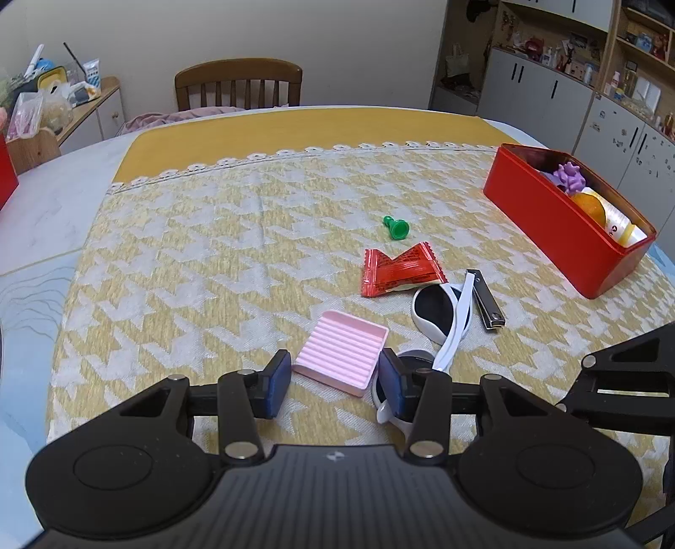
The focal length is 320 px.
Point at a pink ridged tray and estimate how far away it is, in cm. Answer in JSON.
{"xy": [342, 353], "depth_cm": 16.5}
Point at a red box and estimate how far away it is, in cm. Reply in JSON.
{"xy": [549, 228], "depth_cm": 25.5}
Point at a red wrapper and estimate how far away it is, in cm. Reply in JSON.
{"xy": [401, 270], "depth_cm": 20.2}
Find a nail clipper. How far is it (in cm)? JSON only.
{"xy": [485, 300], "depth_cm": 20.6}
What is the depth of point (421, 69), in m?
1.132
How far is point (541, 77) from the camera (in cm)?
156.1
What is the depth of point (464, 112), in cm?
245.6
